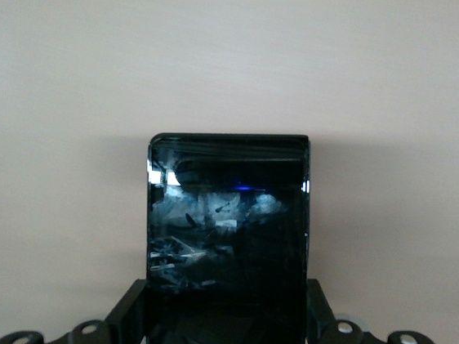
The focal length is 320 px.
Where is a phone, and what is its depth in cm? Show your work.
Location: (228, 194)
Edges: (147, 248), (307, 248)
Span in the image = 307 - 147 = 160 px
Actual span ~ 6.7 cm
Distance = focal length * actual span / span in the image = 320 * 6.7 / 160 = 13.4 cm
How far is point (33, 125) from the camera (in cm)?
19.3
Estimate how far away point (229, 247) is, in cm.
13.1
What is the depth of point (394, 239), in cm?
20.0
